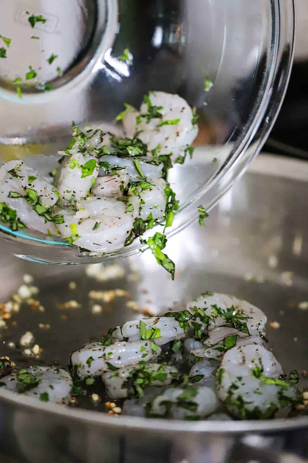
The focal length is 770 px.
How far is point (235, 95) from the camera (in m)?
0.478
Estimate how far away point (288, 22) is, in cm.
45.1
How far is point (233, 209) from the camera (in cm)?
55.2
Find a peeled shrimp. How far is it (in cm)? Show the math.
Pixel: (111, 356)
Opposite edges: (71, 363), (160, 348)
Span in pixels = √((160 − 71)² + (363 − 348)²) = 90 px
Actual span ≈ 4.6 cm
Depth = focal length × actual span ÷ span in pixels = 770 × 4.6 ÷ 90 = 39.4 cm
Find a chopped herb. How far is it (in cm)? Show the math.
Pixel: (159, 253)
Opposite edges: (153, 235), (173, 278)
Span in pixels = √((173 − 153)² + (278 − 235)²) = 47 px
Actual span ≈ 2.6 cm
Depth = focal length × actual span ÷ span in pixels = 770 × 2.6 ÷ 47 = 42.6 cm
